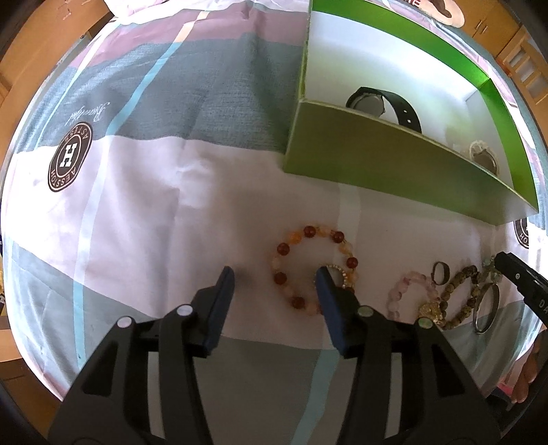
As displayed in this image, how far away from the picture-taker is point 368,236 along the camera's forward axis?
0.135 metres

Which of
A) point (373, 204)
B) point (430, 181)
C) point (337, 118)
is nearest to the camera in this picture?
point (337, 118)

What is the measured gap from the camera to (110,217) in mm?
126

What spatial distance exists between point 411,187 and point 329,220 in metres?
0.065

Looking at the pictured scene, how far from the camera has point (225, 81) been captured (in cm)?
15.6

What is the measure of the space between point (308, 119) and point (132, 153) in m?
0.141

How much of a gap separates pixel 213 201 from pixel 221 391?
135 mm

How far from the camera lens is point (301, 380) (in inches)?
4.40

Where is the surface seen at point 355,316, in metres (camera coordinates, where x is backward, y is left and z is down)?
(-0.072, -0.032, 0.039)

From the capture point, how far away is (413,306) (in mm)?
126

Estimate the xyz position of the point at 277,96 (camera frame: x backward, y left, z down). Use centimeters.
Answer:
(-15.6, -0.3, -10.2)

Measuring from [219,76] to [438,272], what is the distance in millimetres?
258

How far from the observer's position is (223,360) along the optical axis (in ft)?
0.369

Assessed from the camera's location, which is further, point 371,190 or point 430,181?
point 371,190

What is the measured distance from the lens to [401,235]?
5.37 inches

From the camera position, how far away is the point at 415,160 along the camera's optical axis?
0.091 m

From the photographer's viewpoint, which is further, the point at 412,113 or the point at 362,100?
the point at 362,100
